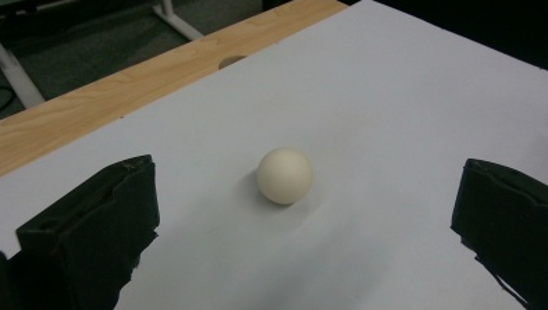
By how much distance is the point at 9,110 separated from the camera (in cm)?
117.2

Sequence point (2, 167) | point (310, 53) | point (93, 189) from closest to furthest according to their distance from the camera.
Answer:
point (93, 189)
point (2, 167)
point (310, 53)

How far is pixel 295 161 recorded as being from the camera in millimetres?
204

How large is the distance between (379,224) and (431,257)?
40 mm

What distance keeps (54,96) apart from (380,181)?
4.704ft

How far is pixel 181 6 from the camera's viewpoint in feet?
5.846

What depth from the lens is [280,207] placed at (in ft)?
0.727

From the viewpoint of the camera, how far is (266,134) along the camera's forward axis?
0.270m

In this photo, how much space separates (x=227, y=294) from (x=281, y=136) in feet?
0.449

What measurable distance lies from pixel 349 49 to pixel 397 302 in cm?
28.8

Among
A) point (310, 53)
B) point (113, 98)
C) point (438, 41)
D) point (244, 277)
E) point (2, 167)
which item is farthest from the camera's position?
point (438, 41)

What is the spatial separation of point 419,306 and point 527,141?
208 mm

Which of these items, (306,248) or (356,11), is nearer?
(306,248)

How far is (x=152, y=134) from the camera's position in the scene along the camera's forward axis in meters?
0.264

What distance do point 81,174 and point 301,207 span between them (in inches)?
6.71

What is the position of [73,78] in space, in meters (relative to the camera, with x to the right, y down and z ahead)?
(-0.881, -0.335, 1.325)

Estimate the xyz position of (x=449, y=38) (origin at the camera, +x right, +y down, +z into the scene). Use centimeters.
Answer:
(23.4, -15.5, 39.7)

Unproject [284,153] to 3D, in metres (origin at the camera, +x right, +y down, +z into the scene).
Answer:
(0.007, -0.001, 0.207)

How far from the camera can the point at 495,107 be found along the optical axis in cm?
30.9

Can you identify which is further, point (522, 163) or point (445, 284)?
point (522, 163)

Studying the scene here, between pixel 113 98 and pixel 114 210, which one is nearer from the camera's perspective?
pixel 114 210

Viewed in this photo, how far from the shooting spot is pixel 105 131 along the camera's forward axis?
26.3 cm

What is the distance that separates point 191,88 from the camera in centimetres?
30.7
